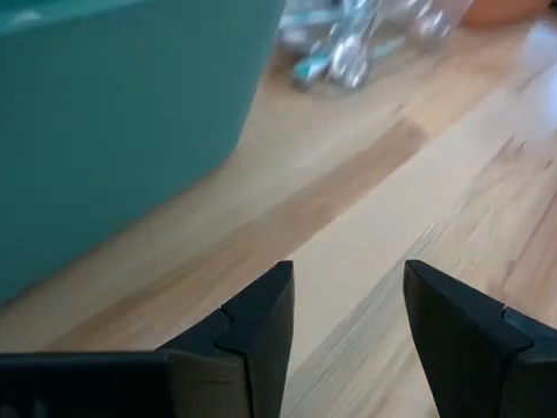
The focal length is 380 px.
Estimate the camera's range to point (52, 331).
I'd say 16 centimetres.

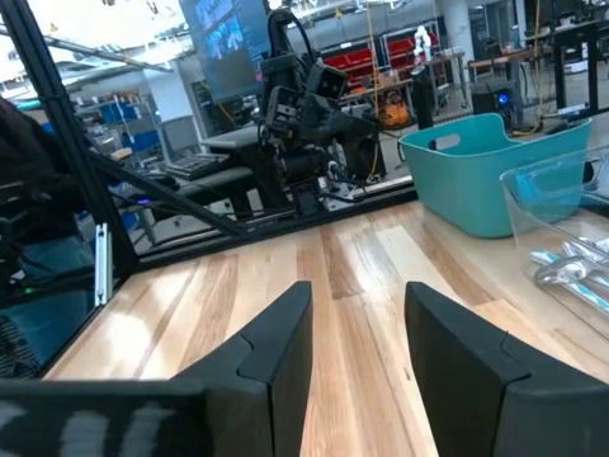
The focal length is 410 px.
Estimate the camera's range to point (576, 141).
I'd say 48 centimetres.

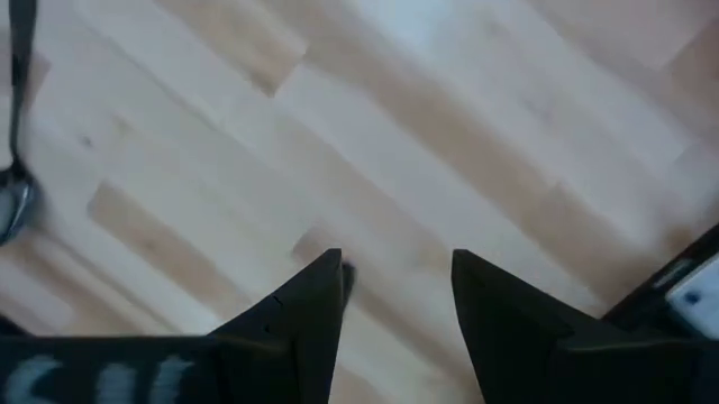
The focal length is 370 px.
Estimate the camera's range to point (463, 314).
I'd say 10 centimetres.

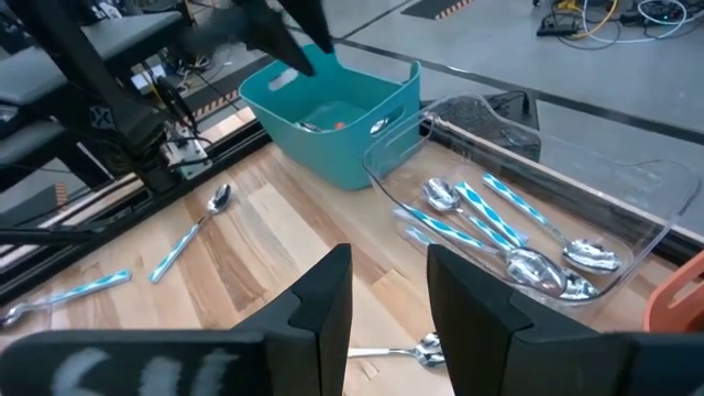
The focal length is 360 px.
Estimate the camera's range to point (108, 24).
I'd say 109 centimetres.

